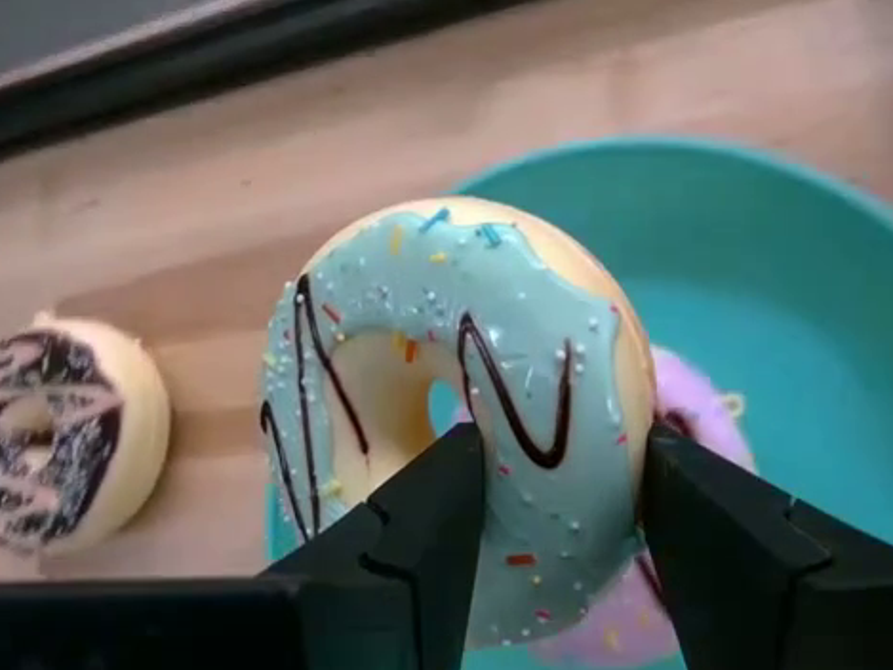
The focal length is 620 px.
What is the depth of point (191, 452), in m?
0.225
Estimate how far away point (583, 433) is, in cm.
9.3
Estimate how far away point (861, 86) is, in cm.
17.0
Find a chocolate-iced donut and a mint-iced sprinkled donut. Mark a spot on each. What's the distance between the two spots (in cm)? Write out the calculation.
Chocolate-iced donut: pixel (50, 444), depth ~ 21.3 cm
Mint-iced sprinkled donut: pixel (459, 387), depth ~ 10.4 cm
Gap across the image ~ 15.3 cm
Depth gap = 21.3 - 10.4 = 10.9 cm
Straight-line distance = sqrt(gap across the image**2 + depth gap**2) = sqrt(15.3**2 + 10.9**2) = 18.8 cm
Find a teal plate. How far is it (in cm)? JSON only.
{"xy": [878, 375], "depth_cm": 15.6}
